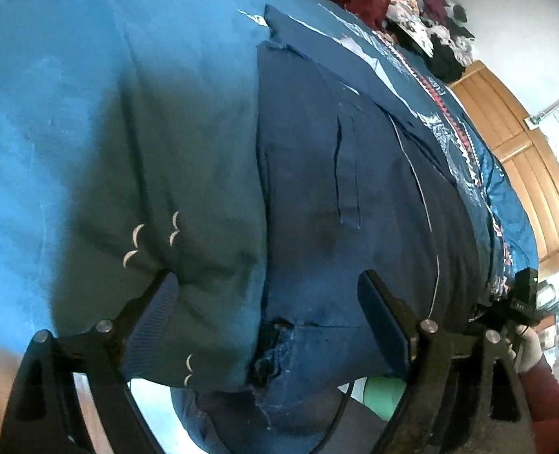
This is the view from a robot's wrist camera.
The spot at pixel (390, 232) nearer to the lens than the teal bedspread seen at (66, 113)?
No
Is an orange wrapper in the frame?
No
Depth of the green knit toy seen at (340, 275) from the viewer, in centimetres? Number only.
Can't see any green knit toy
